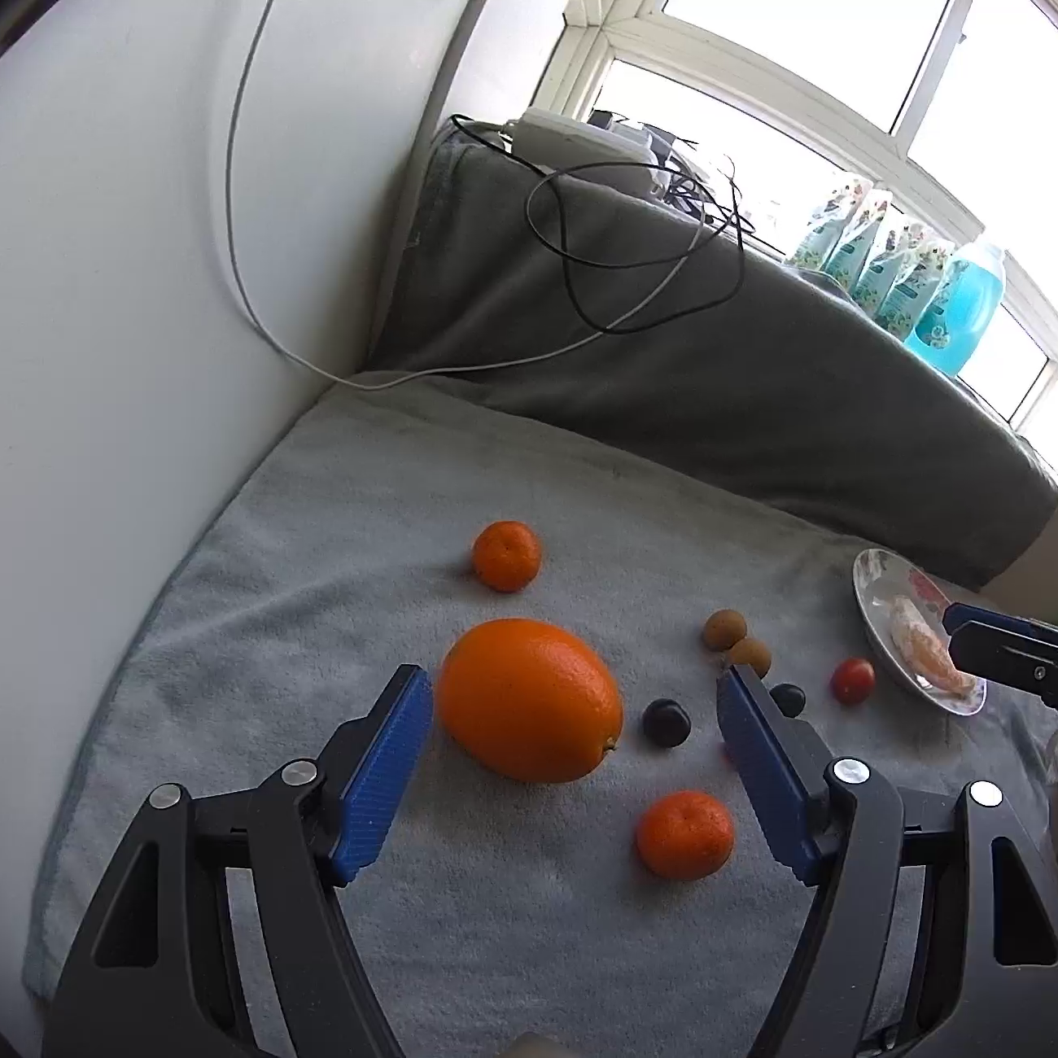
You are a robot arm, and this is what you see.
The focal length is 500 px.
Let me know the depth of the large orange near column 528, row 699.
16.6 centimeters.

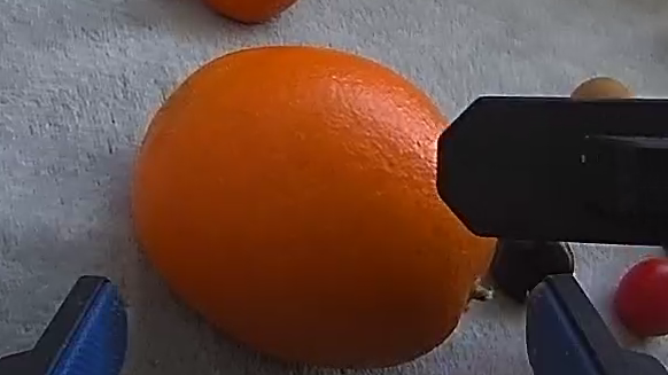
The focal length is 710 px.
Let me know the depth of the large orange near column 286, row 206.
11.6 centimeters.

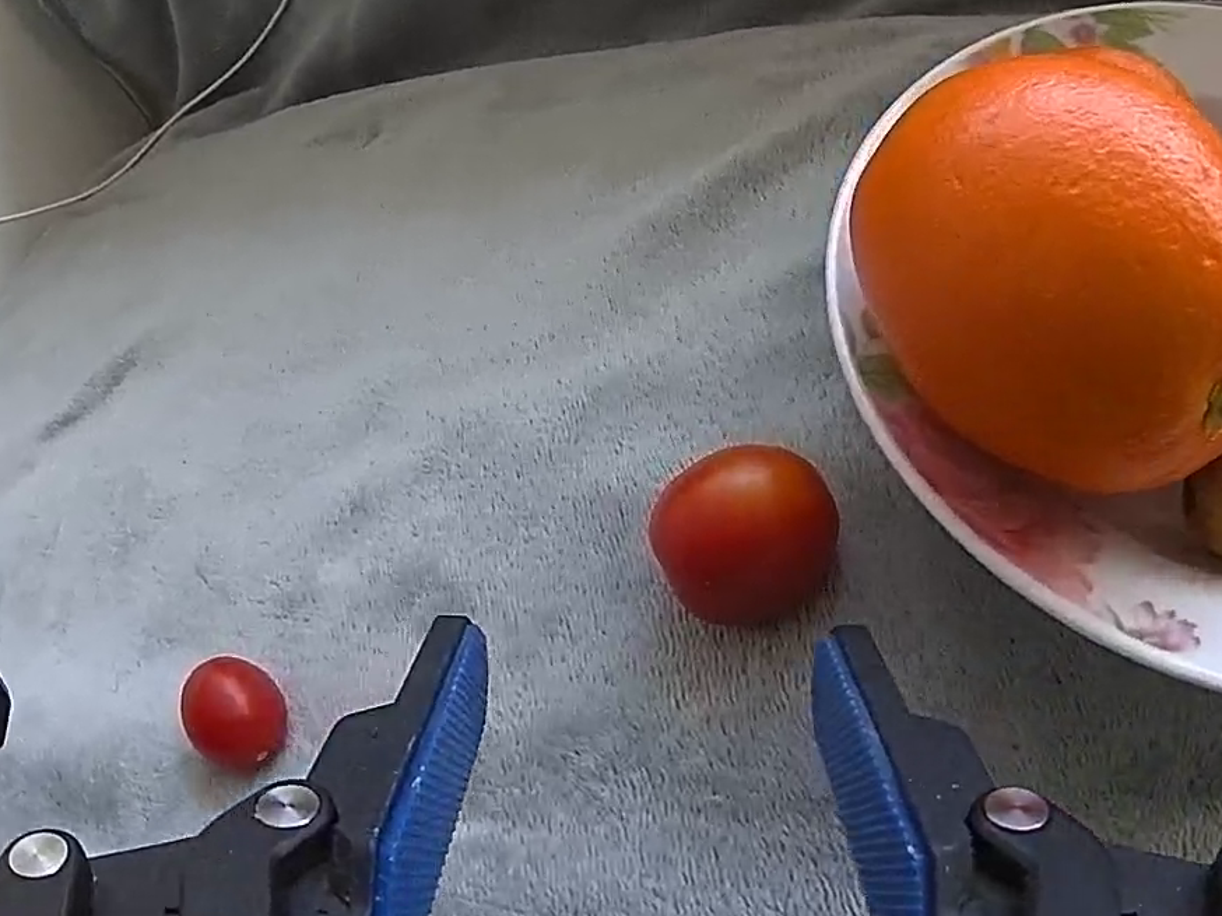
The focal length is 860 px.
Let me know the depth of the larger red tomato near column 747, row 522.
14.0 centimeters.

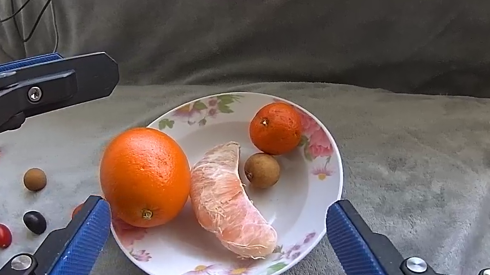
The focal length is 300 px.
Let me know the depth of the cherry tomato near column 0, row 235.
22.1 centimeters.

